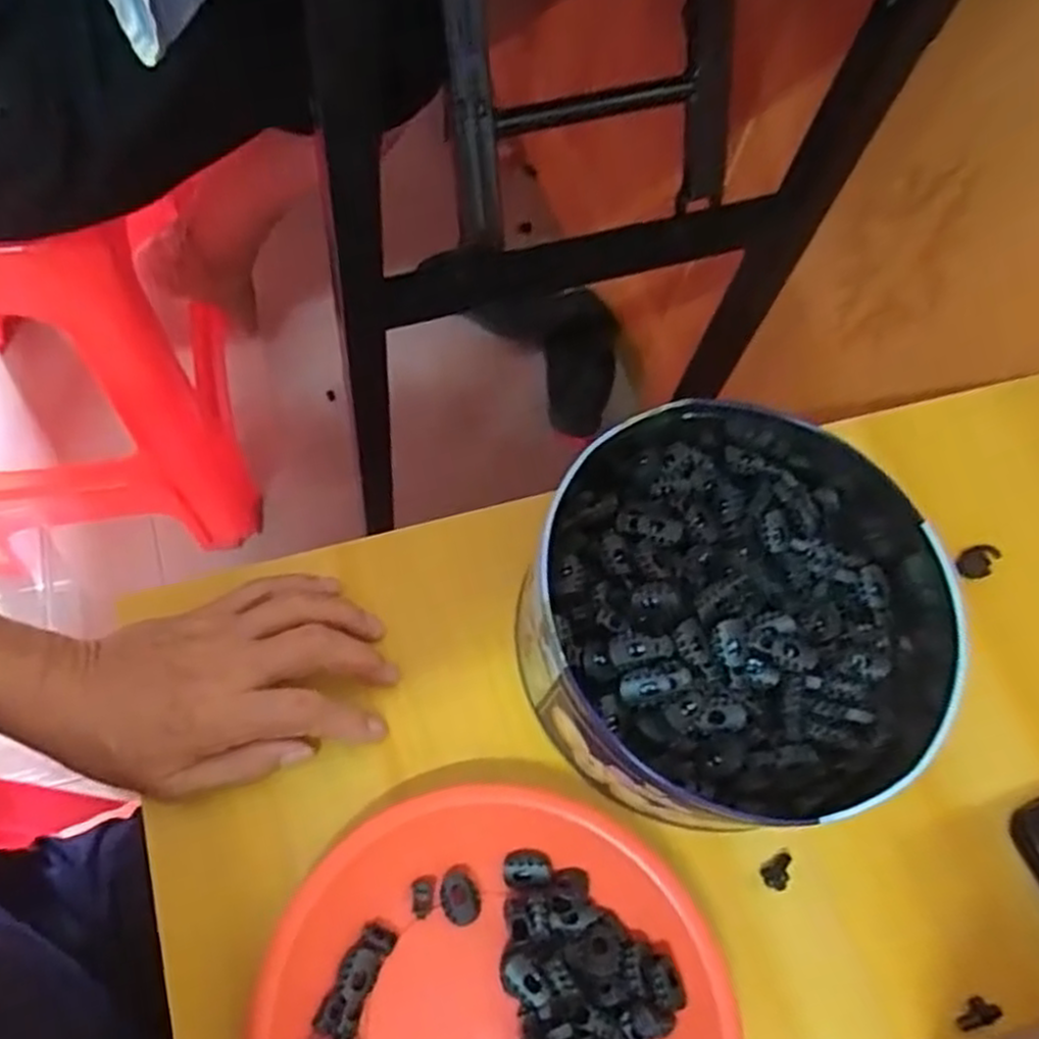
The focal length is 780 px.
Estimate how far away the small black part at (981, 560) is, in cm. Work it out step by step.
Endpoints: (955, 558), (1001, 558)
True size ≈ 2.6 cm
Size in the image = 1001 − 955 = 46 px
Depth = focal length × true size / size in the image = 780 × 2.6 / 46 = 44.1 cm
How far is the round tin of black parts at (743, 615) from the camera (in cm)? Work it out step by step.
Endpoints: (517, 615), (966, 615)
True size ≈ 21.9 cm
Size in the image = 966 − 517 = 449 px
Depth = focal length × true size / size in the image = 780 × 21.9 / 449 = 38.0 cm
